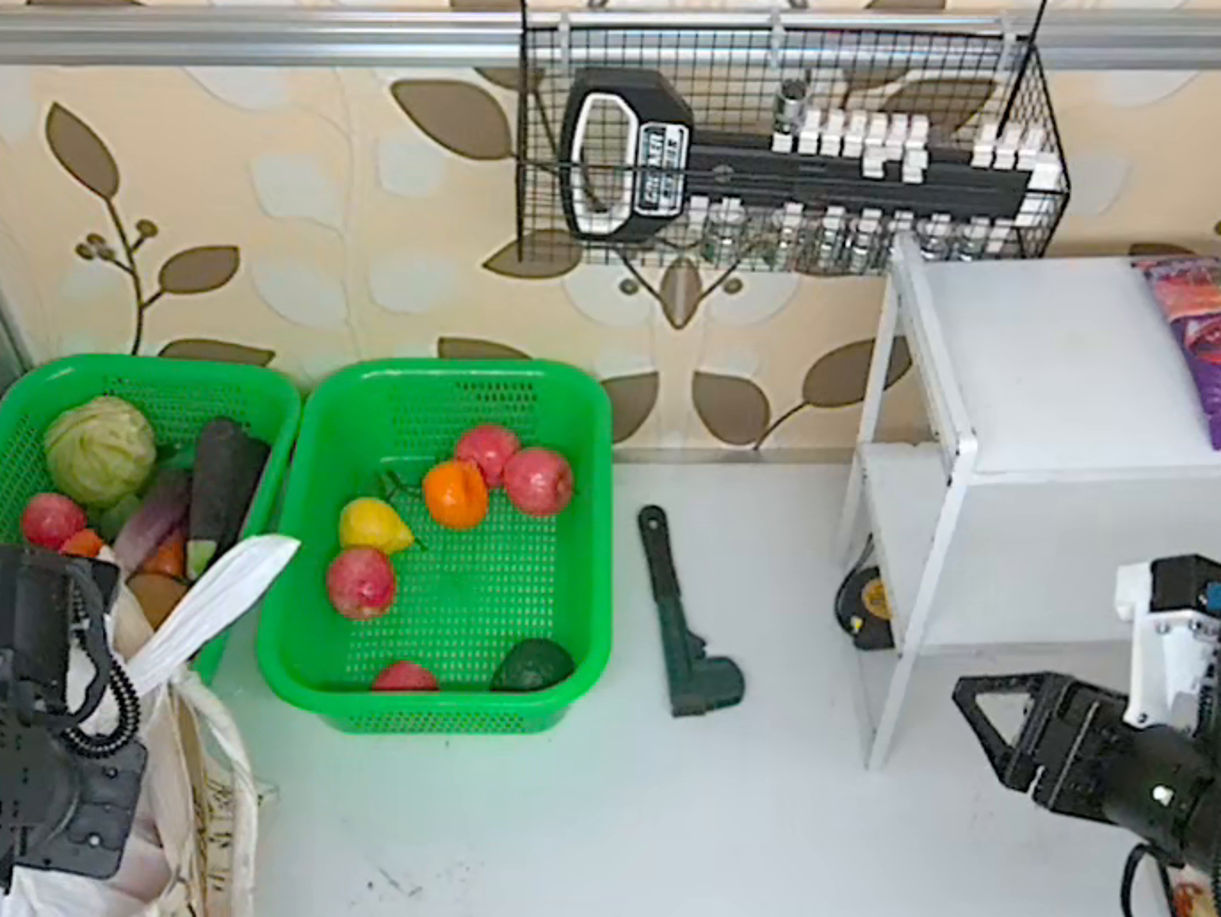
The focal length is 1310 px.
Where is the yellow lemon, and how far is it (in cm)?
(367, 524), 111.0 cm
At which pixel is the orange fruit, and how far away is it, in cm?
(458, 497), 113.6 cm
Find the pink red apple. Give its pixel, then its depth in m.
(540, 481), 1.130 m
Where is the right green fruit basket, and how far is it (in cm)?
(440, 533), 116.3 cm
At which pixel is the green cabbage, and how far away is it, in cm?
(100, 449), 111.9 cm
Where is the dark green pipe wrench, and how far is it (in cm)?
(702, 681), 105.3 cm
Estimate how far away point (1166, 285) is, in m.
0.836
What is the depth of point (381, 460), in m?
1.200
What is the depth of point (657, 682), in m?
1.067
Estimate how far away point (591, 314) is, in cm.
114.4
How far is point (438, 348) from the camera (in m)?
1.166
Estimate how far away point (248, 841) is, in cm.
81.4
